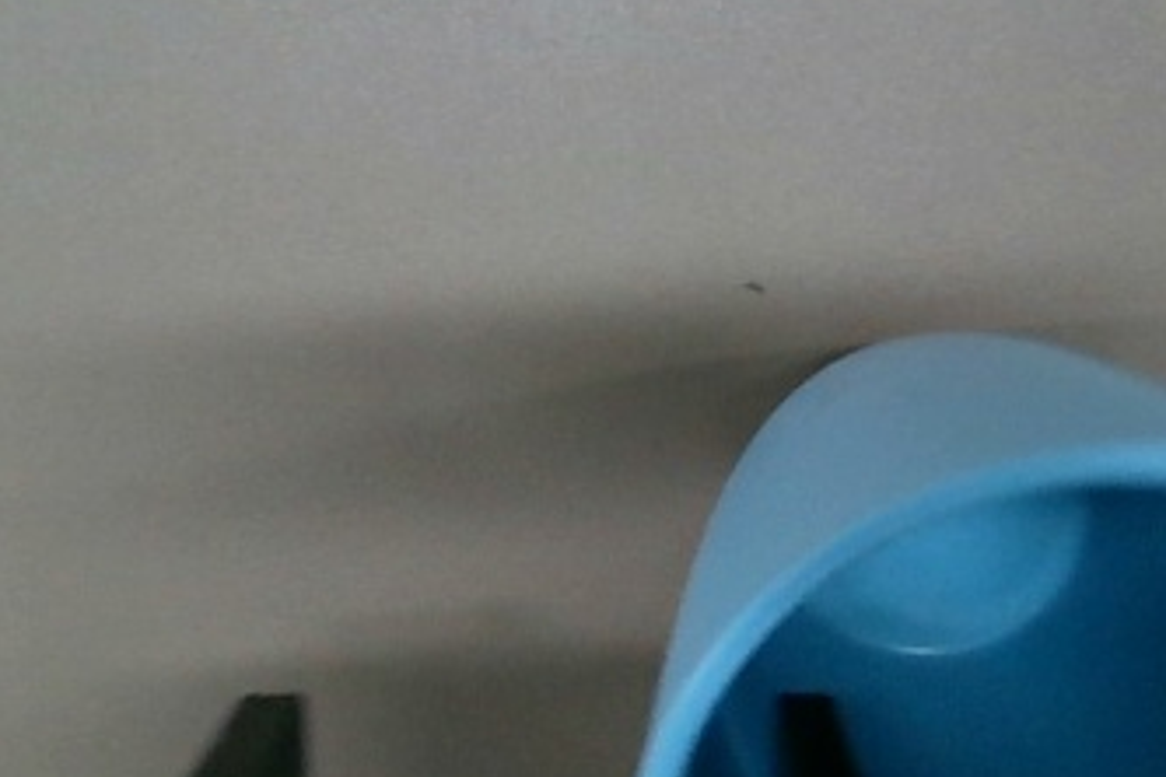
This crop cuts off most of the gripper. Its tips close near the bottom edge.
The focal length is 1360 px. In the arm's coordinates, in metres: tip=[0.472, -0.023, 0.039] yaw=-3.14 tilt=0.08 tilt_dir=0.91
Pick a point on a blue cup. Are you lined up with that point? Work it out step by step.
Blue cup: at (1125, 645)
Going straight down, the gripper lands at: (565, 619)
Gap right in the picture ≈ 0.080 m
Gap up in the picture ≈ 0.002 m
Picture right, in the arm's axes = (cos(yaw), sin(yaw)) = (cos(-3.14), sin(-3.14)) = (-1.000, -0.002)
Picture up, in the arm's axes = (-sin(yaw), cos(yaw)) = (0.002, -1.000)
Move = gap right × picture right + gap up × picture up = 0.080 × (-1.000, -0.002) + 0.002 × (0.002, -1.000) = (-0.080, -0.002) m
Goal = tip + move = (0.472, -0.023) + (-0.080, -0.002) = (0.392, -0.025) m
Length of the move = √((-0.080)² + (-0.002)²) = 0.080 m
Lined up (within 0.02 m)? 0.080 ≥ 0.02, so no
